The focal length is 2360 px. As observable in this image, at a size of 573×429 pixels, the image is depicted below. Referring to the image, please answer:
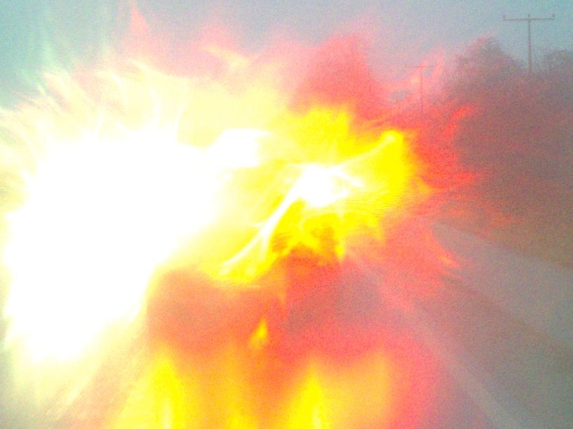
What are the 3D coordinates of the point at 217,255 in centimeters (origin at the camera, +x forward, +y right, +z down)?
(2036, -60, 35)

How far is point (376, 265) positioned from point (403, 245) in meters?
0.29

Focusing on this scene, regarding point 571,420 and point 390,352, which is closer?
point 571,420

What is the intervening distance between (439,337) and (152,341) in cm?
249

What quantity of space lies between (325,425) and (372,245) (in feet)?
5.24

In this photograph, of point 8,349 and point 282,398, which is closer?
point 8,349

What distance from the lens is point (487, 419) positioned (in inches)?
558

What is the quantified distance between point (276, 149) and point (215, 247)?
100 cm

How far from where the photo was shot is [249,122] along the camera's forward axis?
67.8ft

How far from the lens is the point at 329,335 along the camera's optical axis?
800 inches

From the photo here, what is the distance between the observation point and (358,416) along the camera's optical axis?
20298mm

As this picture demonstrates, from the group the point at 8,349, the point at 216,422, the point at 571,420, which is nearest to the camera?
the point at 571,420

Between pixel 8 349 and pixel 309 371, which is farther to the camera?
pixel 309 371

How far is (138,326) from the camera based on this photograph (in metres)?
20.3

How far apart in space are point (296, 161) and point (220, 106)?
2.84 feet

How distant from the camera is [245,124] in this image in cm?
2039

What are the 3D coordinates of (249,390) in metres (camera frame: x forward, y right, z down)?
(20.33, -0.32, 1.51)

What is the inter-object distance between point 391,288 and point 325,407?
3.84 ft

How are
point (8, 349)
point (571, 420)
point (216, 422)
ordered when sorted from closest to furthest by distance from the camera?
point (571, 420)
point (8, 349)
point (216, 422)

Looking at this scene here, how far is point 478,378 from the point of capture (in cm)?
1639

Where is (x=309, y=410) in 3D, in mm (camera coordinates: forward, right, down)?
(20367, 202, 1680)

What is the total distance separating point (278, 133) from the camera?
2040 centimetres

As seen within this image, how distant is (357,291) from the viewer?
20.4m
